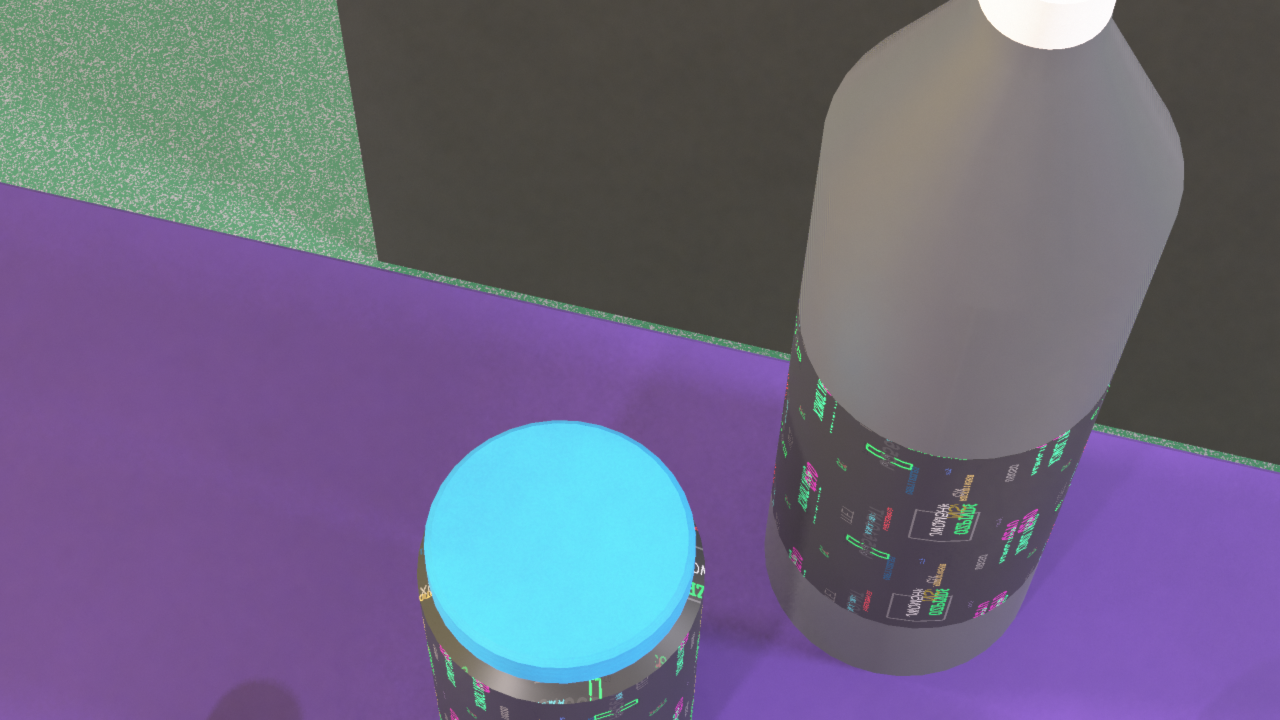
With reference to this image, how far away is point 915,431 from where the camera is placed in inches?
23.82

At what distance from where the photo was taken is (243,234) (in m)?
1.55

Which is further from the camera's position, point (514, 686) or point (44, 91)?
point (44, 91)

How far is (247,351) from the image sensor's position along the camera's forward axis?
0.80 meters

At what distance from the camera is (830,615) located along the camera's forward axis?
72.7cm

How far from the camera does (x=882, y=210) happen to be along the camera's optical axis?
0.55 m

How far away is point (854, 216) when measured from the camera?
55.3 centimetres

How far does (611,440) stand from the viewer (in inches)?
25.14

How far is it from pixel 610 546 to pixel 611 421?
0.561 ft

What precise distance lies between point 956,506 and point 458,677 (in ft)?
0.47

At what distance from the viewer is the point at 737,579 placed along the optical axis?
0.76 metres

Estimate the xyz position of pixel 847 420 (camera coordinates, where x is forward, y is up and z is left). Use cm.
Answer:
(62.2, -1.6, -5.5)

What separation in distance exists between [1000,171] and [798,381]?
136mm

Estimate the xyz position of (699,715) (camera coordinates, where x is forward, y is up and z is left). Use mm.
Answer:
(741, -113, -19)

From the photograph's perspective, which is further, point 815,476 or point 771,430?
point 771,430

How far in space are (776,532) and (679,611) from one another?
0.11 meters

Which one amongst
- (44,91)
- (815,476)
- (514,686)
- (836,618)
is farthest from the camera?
(44,91)

